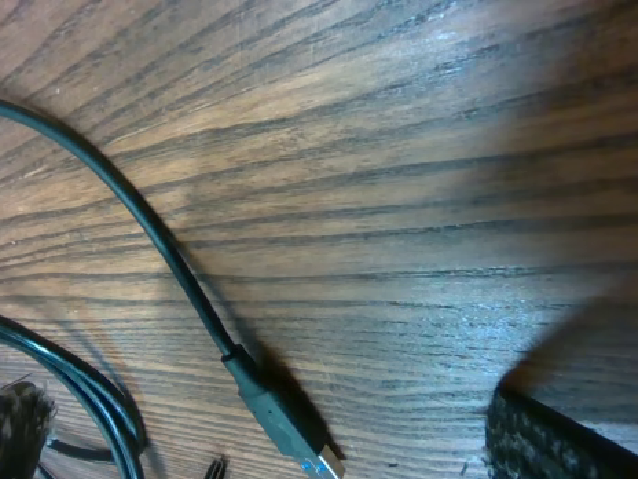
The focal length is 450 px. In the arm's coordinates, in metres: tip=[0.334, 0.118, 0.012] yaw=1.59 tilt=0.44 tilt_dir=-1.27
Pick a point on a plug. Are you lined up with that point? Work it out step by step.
Plug: at (297, 434)
Spot straight below the gripper: (310, 342)
Error right in the image: about 0.001 m
Error up in the image: about -0.025 m
Image right, in the arm's axes = (cos(yaw), sin(yaw)) = (cos(1.59), sin(1.59)) = (-0.019, 1.000)
Image up, in the arm's axes = (-sin(yaw), cos(yaw)) = (-1.000, -0.019)
Move = error right * image right + error up * image up = 0.001 * (-0.019, 1.000) + (-0.025) * (-1.000, -0.019) = (0.025, 0.001) m
Goal = tip + move = (0.334, 0.118) + (0.025, 0.001) = (0.359, 0.119) m
Length of the move = sqrt(0.025^2 + 0.001^2) = 0.025 m
Lined up (within 0.02 m)? 0.025 >= 0.02, so no
